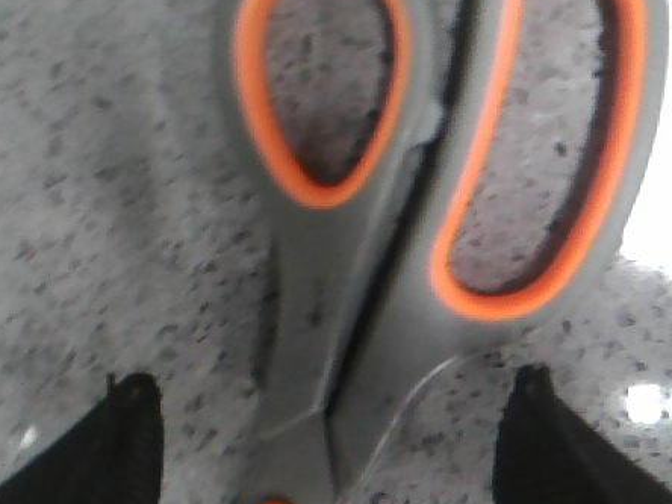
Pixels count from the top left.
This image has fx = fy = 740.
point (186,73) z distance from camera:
0.142 m
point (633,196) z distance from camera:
0.127 m
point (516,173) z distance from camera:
0.136 m
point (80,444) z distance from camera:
0.090 m
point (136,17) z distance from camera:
0.141 m
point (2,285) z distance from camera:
0.155 m
